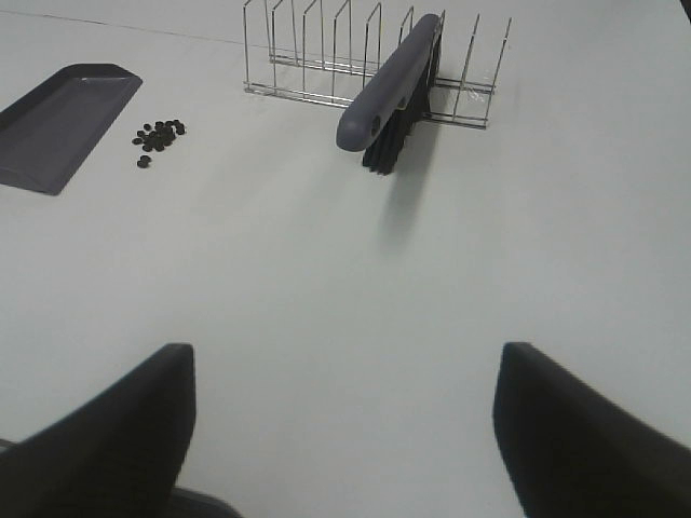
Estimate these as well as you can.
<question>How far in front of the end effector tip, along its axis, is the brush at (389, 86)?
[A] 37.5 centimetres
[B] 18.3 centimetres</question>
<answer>A</answer>
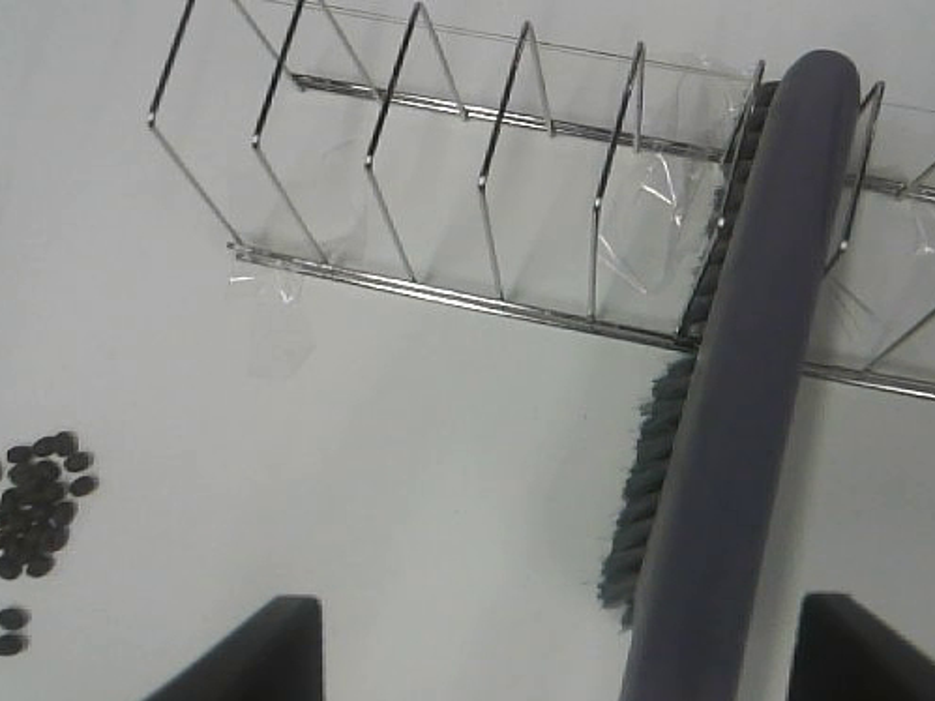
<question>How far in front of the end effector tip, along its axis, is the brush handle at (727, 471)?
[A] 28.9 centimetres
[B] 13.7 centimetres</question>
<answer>B</answer>
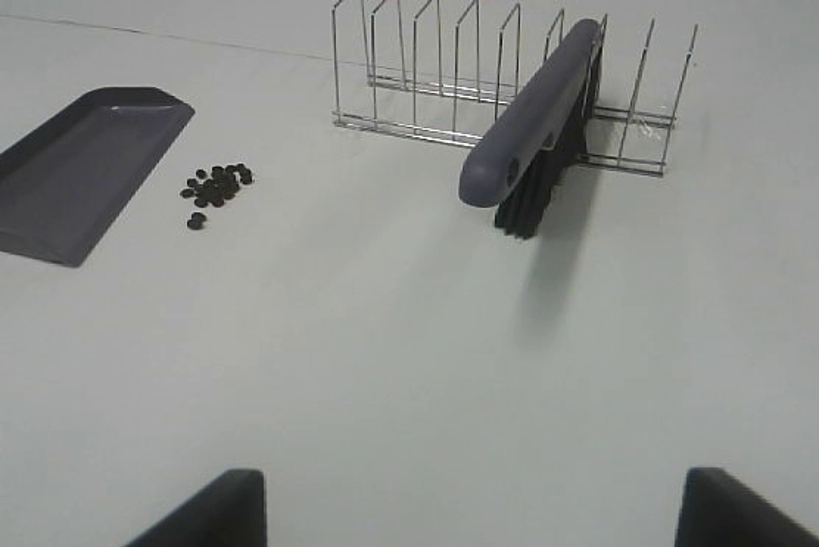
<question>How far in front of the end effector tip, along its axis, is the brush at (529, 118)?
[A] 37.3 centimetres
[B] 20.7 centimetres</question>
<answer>A</answer>
